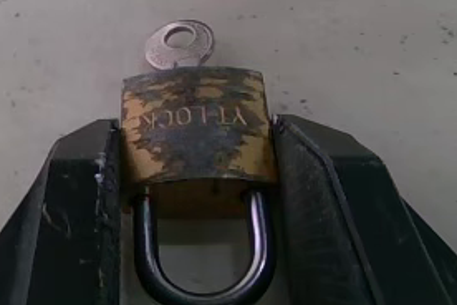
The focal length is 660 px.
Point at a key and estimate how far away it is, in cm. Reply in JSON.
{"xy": [177, 47], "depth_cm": 11.9}
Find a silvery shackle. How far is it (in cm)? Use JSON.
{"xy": [206, 259], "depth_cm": 9.2}
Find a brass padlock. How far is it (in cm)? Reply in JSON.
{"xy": [199, 131], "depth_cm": 9.3}
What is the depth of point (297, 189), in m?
0.084
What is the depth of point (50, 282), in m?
0.063
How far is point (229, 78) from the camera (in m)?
0.099
